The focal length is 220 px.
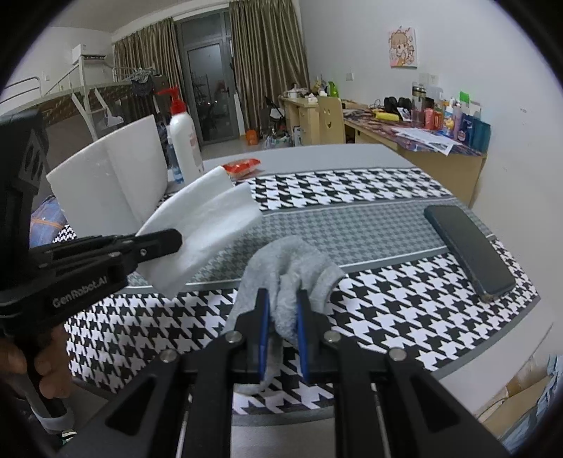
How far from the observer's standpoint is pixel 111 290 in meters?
0.08

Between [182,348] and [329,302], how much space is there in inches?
5.22

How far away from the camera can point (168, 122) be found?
288.5 cm

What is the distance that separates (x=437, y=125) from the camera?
28.47 inches

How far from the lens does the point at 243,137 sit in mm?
3505

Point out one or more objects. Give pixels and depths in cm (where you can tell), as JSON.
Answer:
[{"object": "bunched grey sock", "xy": [288, 268], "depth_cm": 14.2}, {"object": "dark phone", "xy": [468, 250]}]

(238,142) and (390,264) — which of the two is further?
(238,142)

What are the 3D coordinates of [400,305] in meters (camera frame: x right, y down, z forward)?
(0.105, 0.058, 0.164)

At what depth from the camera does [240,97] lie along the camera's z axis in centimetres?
297.5

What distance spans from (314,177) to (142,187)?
0.29 meters

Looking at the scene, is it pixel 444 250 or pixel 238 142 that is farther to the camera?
pixel 238 142

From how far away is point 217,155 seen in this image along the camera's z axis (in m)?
2.91

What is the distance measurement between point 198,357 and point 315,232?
0.664ft

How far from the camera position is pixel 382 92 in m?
1.24

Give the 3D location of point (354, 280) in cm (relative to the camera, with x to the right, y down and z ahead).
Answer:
(6.8, 3.8, 19.2)

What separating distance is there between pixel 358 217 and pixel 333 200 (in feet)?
0.17

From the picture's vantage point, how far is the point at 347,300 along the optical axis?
6.94 inches

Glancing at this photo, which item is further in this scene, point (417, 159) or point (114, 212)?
point (417, 159)
